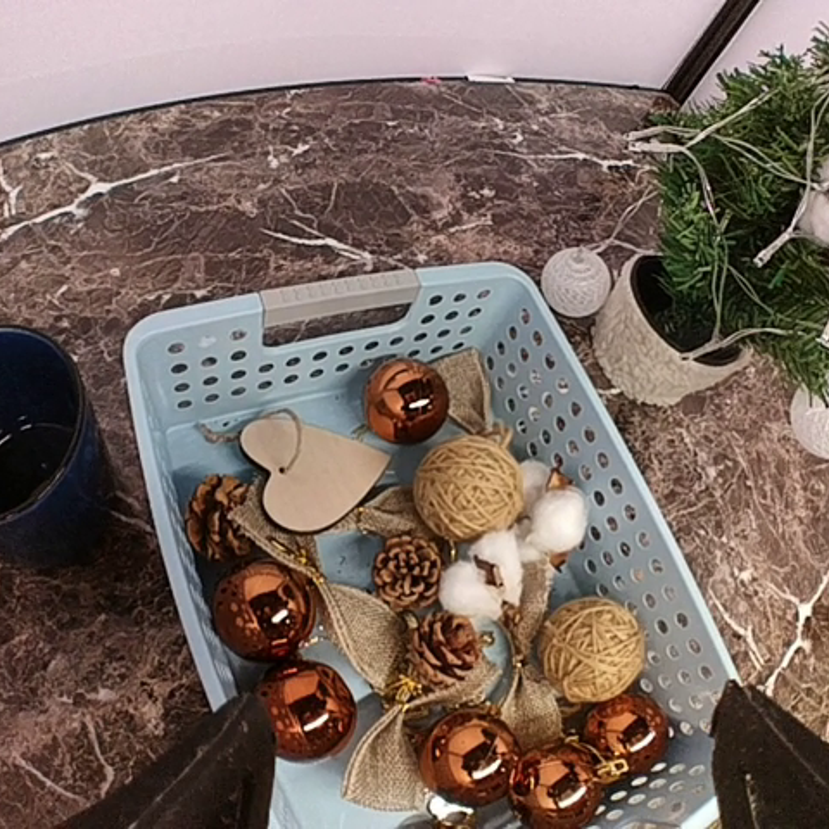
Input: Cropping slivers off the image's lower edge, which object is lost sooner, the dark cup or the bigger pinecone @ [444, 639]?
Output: The bigger pinecone.
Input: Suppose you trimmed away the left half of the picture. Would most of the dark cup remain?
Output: No.
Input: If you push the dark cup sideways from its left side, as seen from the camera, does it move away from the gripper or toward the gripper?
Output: Toward the gripper.
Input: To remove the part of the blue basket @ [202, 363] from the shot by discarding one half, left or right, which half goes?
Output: Left.
